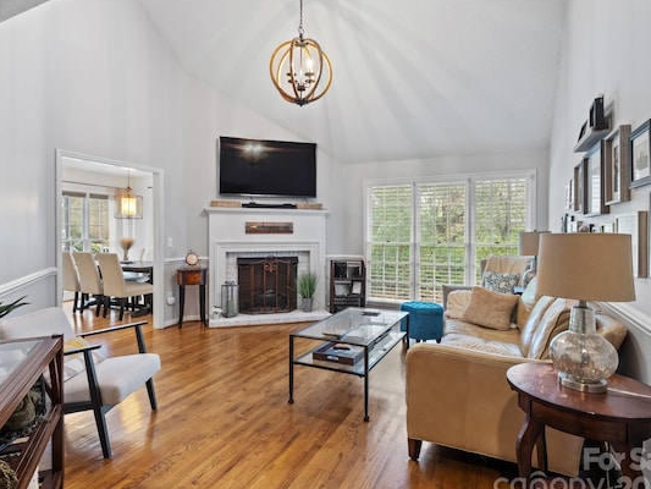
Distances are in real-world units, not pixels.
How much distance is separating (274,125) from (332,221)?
5.67 feet

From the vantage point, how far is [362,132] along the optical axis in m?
5.57

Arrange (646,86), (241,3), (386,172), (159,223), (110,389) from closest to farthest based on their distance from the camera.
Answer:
(646,86) < (110,389) < (241,3) < (159,223) < (386,172)

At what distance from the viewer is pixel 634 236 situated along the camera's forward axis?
6.41 feet

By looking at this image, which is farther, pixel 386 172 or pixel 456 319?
pixel 386 172

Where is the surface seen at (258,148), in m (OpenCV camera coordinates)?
(-0.98, -1.40, 5.59)

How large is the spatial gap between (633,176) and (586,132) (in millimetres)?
760

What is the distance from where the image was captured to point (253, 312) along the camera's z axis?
5.60 metres

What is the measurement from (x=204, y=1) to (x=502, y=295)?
4.48 metres

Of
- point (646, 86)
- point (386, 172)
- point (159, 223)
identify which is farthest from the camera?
point (386, 172)

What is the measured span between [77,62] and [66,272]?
3.57m

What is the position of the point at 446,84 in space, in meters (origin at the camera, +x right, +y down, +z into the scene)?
(1.40, -1.85, 4.47)

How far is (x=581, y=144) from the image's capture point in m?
2.73

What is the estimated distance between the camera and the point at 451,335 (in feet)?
10.8

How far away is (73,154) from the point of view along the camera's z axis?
371 centimetres

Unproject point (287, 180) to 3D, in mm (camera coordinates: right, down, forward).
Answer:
(-569, -964, 5771)

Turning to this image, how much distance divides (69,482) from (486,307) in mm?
3283

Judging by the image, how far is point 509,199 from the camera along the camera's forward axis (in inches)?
211

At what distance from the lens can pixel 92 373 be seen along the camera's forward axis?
223cm

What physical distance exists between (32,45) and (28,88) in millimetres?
368

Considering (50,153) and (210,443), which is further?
(50,153)

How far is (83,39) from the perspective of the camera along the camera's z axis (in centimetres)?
378

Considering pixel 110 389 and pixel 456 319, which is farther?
pixel 456 319
